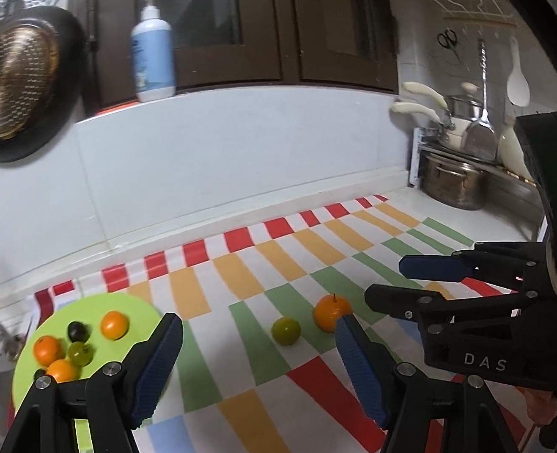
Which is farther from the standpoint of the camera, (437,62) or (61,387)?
(437,62)

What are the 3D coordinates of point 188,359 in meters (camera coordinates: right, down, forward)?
(-0.090, 0.134, 0.228)

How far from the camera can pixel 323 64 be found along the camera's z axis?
0.491m

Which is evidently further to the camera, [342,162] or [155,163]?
[342,162]

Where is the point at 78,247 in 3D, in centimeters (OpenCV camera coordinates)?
(-30.7, 2.5, 31.5)

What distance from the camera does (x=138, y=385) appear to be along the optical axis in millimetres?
61

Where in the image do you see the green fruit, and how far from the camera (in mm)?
[286,331], 240 mm

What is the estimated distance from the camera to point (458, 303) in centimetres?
9.7

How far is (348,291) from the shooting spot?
313 mm

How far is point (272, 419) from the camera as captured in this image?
17.1cm

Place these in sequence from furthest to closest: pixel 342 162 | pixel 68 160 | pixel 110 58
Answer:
pixel 342 162, pixel 110 58, pixel 68 160

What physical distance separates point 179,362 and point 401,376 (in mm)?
228

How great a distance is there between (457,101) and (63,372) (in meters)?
0.872

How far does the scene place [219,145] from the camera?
0.386 meters

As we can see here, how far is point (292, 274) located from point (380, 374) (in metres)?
0.281

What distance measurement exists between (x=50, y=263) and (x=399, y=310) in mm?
457

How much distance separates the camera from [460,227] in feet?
1.496

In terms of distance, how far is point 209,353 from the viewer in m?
0.235
